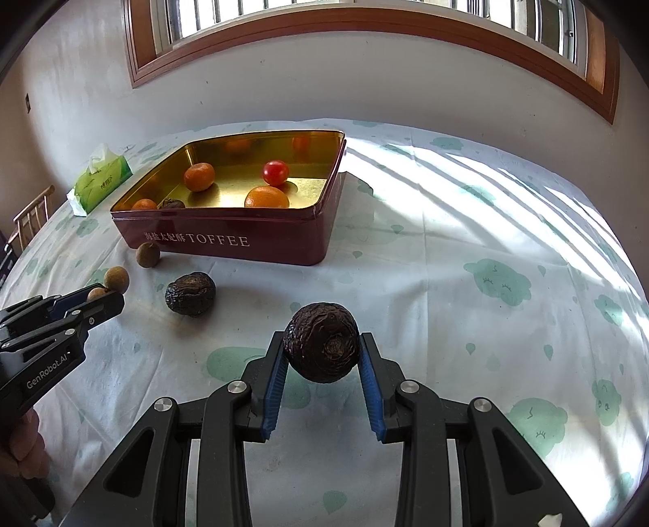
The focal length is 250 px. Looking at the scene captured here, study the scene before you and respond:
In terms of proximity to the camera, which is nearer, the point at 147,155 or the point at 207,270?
the point at 207,270

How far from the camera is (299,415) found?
0.118 m

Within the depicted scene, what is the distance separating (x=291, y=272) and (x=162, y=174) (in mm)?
245

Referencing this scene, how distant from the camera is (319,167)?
1.007ft

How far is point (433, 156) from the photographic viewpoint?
13.43 inches

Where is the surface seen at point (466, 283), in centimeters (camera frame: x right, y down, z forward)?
(11.1, 1.4, 17.3)

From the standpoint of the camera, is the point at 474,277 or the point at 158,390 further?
the point at 474,277

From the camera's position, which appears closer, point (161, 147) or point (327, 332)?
point (327, 332)

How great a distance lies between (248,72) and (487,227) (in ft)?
2.219

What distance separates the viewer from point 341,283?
180 millimetres

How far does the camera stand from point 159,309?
0.167 meters

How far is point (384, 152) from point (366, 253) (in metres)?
0.223

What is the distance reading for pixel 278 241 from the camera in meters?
0.180

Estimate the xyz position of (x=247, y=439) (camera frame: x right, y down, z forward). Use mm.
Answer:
(-24, 54, 61)

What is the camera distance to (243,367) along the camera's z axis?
137mm

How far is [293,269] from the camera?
0.191 meters

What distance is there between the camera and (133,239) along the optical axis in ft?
0.694

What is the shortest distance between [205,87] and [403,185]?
69.4 cm

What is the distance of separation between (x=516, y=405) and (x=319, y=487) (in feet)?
0.422

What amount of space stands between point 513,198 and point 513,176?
9.5 centimetres

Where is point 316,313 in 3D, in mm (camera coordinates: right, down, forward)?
(-4, 22, 110)

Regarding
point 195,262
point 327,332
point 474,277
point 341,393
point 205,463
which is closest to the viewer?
point 205,463

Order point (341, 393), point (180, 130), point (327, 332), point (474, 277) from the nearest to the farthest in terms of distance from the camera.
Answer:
point (327, 332)
point (341, 393)
point (474, 277)
point (180, 130)
